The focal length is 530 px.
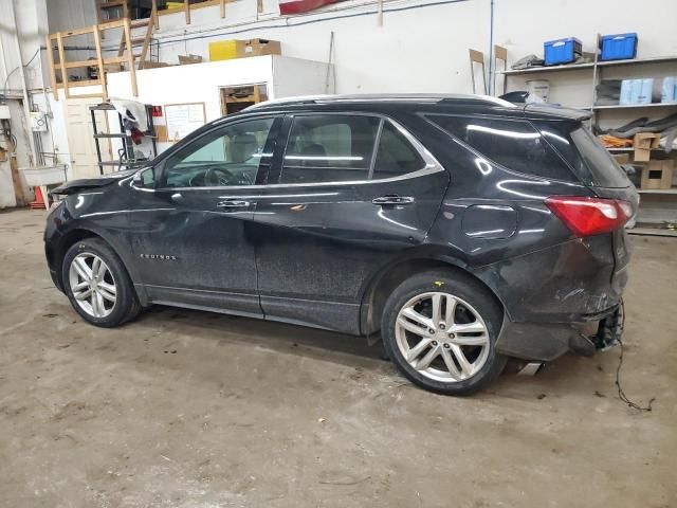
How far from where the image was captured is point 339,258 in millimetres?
2666

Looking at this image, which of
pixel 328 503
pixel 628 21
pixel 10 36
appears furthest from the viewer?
pixel 10 36

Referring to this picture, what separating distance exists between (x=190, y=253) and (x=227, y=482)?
4.74ft

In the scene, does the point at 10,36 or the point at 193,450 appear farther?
the point at 10,36

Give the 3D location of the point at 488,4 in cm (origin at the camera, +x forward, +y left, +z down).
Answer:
(666, -190, -316)

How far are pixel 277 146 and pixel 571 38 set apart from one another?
468 centimetres

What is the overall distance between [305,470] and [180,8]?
358 inches

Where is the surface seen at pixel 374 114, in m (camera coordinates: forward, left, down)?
(2.63, -0.18, -0.70)

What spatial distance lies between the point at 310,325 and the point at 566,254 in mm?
1356

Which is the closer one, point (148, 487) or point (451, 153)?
point (148, 487)

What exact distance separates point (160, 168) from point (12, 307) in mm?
1990

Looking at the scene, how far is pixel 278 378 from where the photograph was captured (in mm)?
2861

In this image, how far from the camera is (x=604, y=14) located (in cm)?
611

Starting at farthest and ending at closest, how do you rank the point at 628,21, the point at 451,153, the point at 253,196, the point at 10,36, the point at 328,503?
the point at 10,36, the point at 628,21, the point at 253,196, the point at 451,153, the point at 328,503

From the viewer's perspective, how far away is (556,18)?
20.7 feet

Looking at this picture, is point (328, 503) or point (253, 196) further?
point (253, 196)

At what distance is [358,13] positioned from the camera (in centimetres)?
752

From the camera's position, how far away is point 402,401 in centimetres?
258

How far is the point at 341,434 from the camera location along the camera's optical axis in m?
2.34

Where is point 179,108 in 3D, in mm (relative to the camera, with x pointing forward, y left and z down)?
(7809, 2365, -2160)

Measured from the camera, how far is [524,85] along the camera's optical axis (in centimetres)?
659

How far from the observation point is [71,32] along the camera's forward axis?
29.0 ft

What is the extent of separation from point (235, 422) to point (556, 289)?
1571 mm
